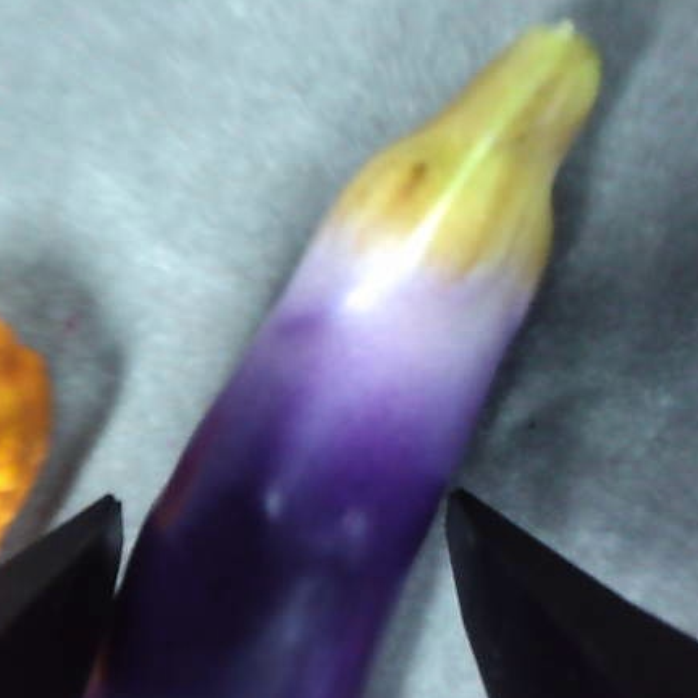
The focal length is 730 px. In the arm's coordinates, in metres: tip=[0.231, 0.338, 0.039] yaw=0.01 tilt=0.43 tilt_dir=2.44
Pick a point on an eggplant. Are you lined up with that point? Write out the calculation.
Eggplant: at (319, 508)
Spot straight below the gripper: (288, 516)
Error right in the image: about 0.012 m
Error up in the image: about 0.010 m
Image right, in the arm's axes = (cos(yaw), sin(yaw)) = (cos(0.01), sin(0.01)) = (1.000, 0.010)
Image up, in the arm's axes = (-sin(yaw), cos(yaw)) = (-0.010, 1.000)
Move = error right * image right + error up * image up = 0.012 * (1.000, 0.010) + 0.010 * (-0.010, 1.000) = (0.012, 0.010) m
New position = tip + move = (0.231, 0.338) + (0.012, 0.010) = (0.243, 0.348) m
Distance to move = sqrt(0.012^2 + 0.010^2) = 0.016 m
Lined up (within 0.02 m)? 0.016 < 0.02, so yes
